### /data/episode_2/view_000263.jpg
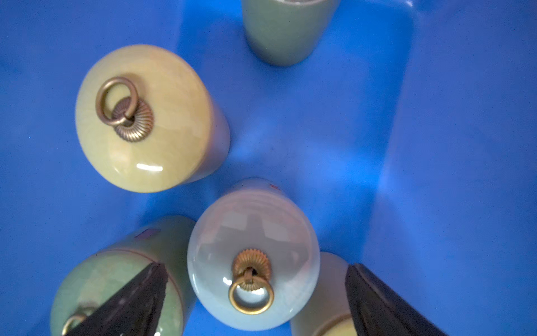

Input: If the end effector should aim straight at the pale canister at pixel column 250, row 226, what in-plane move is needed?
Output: left 6mm and up 12mm
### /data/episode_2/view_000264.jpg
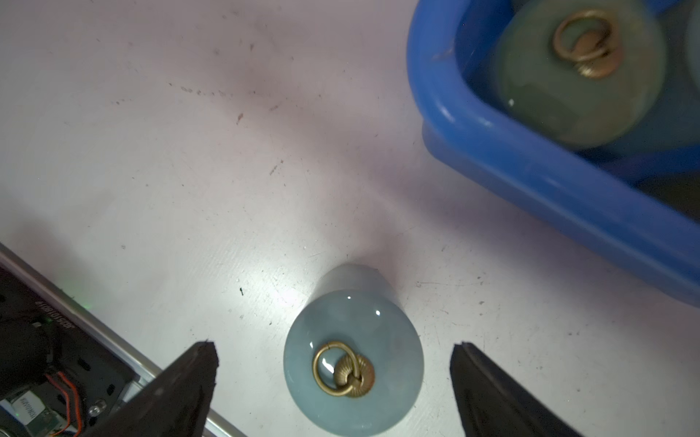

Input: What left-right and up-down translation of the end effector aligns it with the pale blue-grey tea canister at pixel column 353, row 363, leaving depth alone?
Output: right 7mm and down 30mm
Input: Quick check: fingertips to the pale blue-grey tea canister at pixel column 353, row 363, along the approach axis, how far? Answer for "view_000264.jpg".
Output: ~18mm
